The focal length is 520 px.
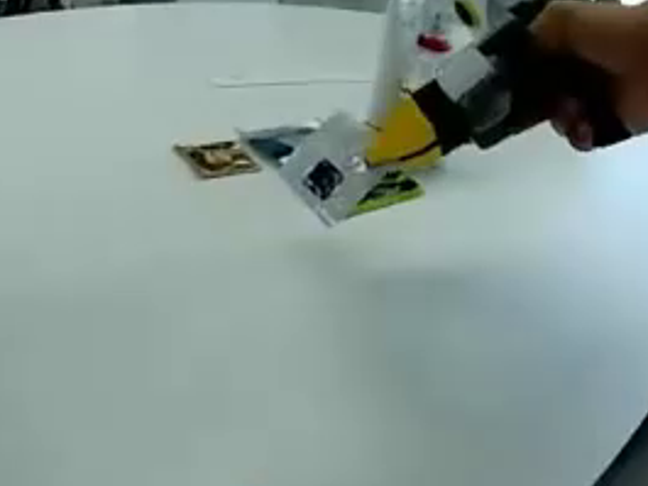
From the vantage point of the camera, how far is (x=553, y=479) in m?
0.251

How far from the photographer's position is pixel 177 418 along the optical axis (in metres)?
0.232

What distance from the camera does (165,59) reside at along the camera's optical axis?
69.4 cm

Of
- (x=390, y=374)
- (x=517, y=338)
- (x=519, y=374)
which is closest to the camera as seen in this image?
(x=390, y=374)

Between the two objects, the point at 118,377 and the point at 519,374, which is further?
the point at 519,374

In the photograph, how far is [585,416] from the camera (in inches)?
11.64

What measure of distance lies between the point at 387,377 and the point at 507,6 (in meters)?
0.239

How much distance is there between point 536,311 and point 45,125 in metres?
0.481

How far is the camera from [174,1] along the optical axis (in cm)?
200.0

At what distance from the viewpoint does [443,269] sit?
39.0cm

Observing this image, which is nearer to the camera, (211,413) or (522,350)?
(211,413)

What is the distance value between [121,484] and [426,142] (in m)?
0.253

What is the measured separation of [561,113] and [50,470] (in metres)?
0.349

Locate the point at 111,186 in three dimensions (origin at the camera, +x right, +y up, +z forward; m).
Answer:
(-0.168, 0.047, 0.385)

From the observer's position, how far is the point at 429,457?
0.812ft

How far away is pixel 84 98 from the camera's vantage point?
1.726ft

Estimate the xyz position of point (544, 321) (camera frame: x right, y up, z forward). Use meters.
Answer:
(0.171, -0.055, 0.367)

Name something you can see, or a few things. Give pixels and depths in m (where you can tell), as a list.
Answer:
- round white bench [143,326]: 0.276 m
- dark label [319,169]
